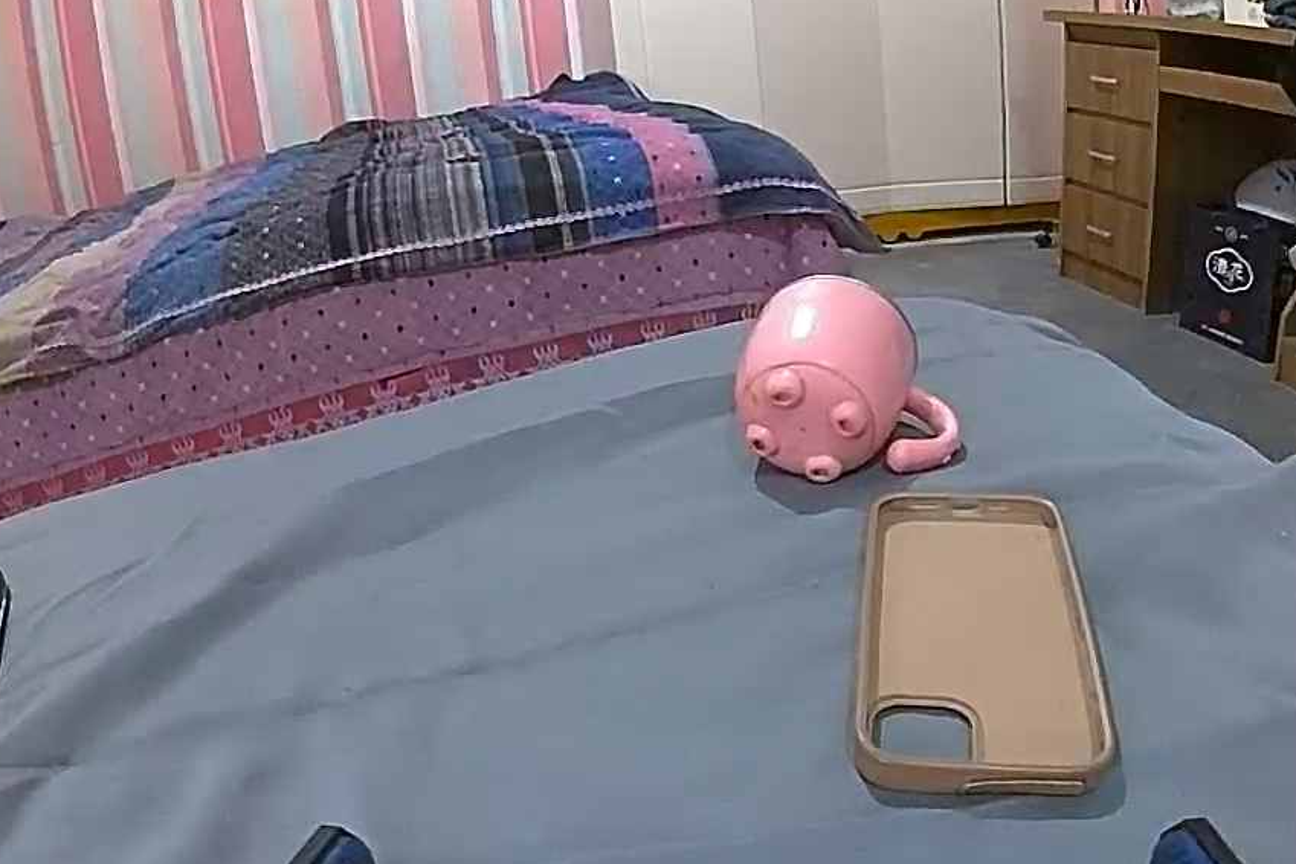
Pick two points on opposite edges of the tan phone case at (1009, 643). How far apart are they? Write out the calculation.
Real size: about 7.8 cm
Edge pixels: (859, 642), (1095, 645)
Size in the image = sqrt((1095 - 859)^2 + (645 - 642)^2) = 236 px
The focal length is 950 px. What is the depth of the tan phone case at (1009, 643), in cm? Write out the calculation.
Depth = focal length * real size / size in the image = 950 * 7.8 / 236 = 31.4 cm
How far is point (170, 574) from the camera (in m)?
0.370
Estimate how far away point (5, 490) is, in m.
1.037
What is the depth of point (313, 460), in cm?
46.0
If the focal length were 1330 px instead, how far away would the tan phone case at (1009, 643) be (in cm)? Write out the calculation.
Depth = focal length * real size / size in the image = 1330 * 7.8 / 236 = 44.0 cm
